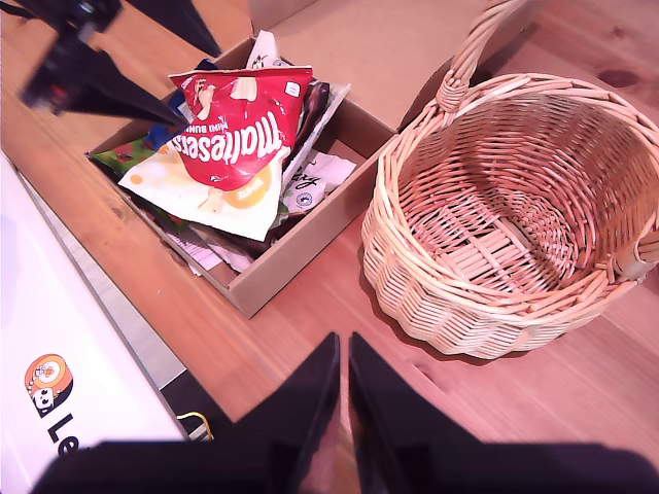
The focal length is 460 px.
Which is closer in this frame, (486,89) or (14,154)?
(486,89)

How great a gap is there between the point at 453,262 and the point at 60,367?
1.122 ft

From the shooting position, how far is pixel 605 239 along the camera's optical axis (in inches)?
15.33

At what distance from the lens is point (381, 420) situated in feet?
0.276

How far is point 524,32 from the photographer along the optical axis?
54.1cm

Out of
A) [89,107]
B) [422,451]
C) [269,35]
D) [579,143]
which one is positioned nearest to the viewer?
[422,451]

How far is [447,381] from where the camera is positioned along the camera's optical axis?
1.218 feet

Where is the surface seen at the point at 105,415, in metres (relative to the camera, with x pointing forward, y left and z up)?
(0.369, 0.182, -0.130)

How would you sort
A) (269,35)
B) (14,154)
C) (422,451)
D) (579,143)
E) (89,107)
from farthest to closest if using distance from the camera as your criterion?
(14,154) → (269,35) → (579,143) → (89,107) → (422,451)

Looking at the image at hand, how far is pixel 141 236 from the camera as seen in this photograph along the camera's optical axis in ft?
1.460

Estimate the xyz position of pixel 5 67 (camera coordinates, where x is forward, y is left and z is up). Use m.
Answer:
(0.565, 0.402, 0.222)

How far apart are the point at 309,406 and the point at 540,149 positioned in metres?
0.387

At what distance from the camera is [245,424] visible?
0.083 metres

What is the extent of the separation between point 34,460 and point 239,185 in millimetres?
263

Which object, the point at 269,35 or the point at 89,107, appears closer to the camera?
the point at 89,107

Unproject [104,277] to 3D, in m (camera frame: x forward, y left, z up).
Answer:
(0.429, 0.213, -0.025)

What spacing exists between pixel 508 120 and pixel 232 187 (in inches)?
9.18

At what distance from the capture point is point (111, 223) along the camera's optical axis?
0.453 metres

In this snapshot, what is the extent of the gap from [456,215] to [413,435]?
0.367 metres

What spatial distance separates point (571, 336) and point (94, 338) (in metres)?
0.400

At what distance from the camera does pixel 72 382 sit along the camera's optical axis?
15.03 inches

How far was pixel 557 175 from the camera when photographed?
419mm

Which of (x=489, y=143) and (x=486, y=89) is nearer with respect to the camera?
(x=486, y=89)
